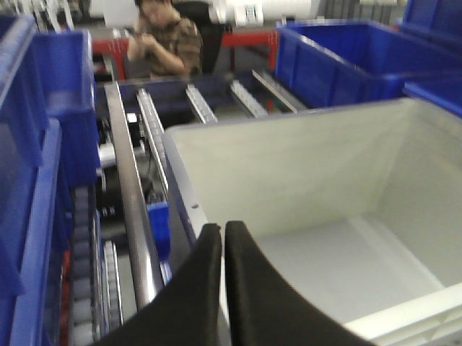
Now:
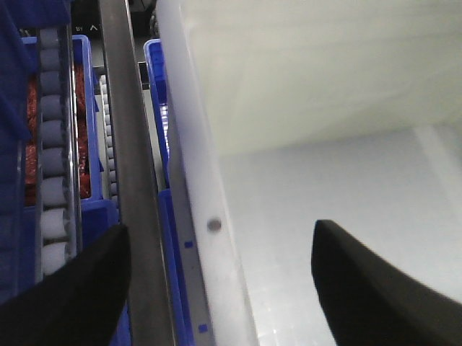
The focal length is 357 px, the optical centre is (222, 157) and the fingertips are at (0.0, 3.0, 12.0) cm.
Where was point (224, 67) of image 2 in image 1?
[200, 171]
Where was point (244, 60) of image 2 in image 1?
[211, 164]
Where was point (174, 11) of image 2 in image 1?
[170, 137]
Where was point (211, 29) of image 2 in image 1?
[190, 148]
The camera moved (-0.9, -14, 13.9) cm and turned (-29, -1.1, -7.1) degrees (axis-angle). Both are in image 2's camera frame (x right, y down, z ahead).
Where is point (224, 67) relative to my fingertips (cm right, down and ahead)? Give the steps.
Same point in image 1: (200, 171)
Lens distortion: small
With the camera's turn undone = (200, 171) rotated by (29, 1.1, 7.1) degrees = (215, -25)
Disparity in y = -25 - 67 = -92 px
Pixels from centre = -25 - 157 = -182 px
Depth = (focal length × move down - pixels from centre × move ahead) / disparity = (357 × (-14) - (-182) × 13.9) / (-92) = (-4998 - (-2529.8)) / (-92) = -2468.2 / (-92) = 26.8 cm
Right of the camera = (x - centre x) × depth / focal length = (224 - 222) × 26.8 / 357 = 0.2 cm
Down from the camera = (y - centre y) × depth / focal length = (67 - 157) × 26.8 / 357 = -6.8 cm
From the fingertips = (right, down, depth) - fingertips = (0.2, -6.8, 26.8) - (0.0, 3.0, 12.0) = (0.2, -9.8, 14.8) cm
Would closing now pinch that exact spot? no
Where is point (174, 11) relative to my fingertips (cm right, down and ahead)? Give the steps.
Same point in image 1: (170, 137)
Lens distortion: small
With the camera's turn undone = (170, 137) rotated by (29, 1.1, 7.1) degrees = (184, -75)
Disparity in y = -75 - 11 = -86 px
Pixels from centre = -75 - 157 = -232 px
Depth = (focal length × move down - pixels from centre × move ahead) / disparity = (357 × (-14) - (-232) × 13.9) / (-86) = (-4998 - (-3224.8)) / (-86) = -1773.2 / (-86) = 20.6 cm
Right of the camera = (x - centre x) × depth / focal length = (174 - 222) × 20.6 / 357 = -2.8 cm
Down from the camera = (y - centre y) × depth / focal length = (11 - 157) × 20.6 / 357 = -8.4 cm
From the fingertips = (right, down, depth) - fingertips = (-2.8, -8.4, 20.6) - (0.0, 3.0, 12.0) = (-2.8, -11.4, 8.6) cm
Would closing now pinch that exact spot? no
